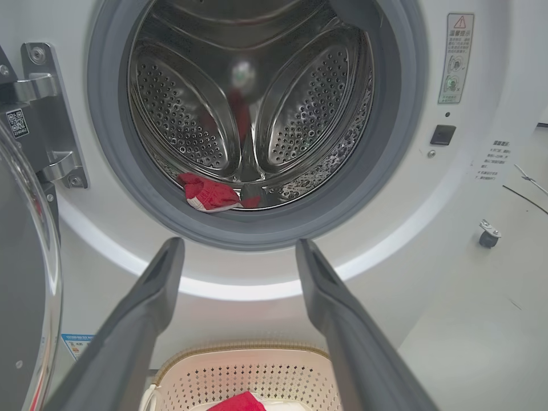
In terms of distance from the camera, does pixel (85, 265) exceed pixel (277, 133)? Format: JSON Answer: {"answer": false}
Estimate the real-world distance between pixel (278, 225) and pixel (308, 216). I need it in cm. Format: JSON Answer: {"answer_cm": 3.8}
How far is pixel (85, 265) to pixel (277, 133) (cm)? Format: JSON Answer: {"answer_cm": 45.2}
Pixel (308, 216) vs pixel (289, 111): is the first one nearer the camera? Format: JSON Answer: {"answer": true}
How much distance separates the camera from pixel (464, 380) (cm)? Format: JSON Answer: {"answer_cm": 55.1}
camera to pixel (100, 302) distance pls
I need it in cm. Format: JSON Answer: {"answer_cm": 34.1}
What's the camera's distance to pixel (278, 225) (cm)? Format: JSON Answer: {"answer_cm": 35.3}
how far pixel (100, 302) from pixel (289, 111)
I need it in cm. Format: JSON Answer: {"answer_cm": 49.2}
